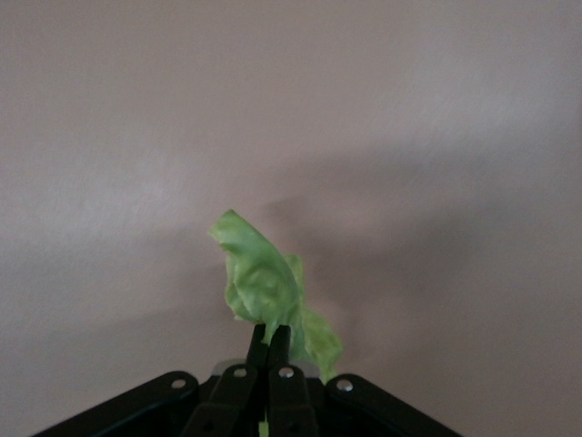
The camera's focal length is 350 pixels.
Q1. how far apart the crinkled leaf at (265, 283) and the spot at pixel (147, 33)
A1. 7.7 inches

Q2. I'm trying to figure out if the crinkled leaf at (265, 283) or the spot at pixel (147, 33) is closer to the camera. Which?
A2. the crinkled leaf at (265, 283)

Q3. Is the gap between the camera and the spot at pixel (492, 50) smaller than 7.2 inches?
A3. no

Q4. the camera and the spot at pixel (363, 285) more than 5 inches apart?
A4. yes

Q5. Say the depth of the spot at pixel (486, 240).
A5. 10.6 inches

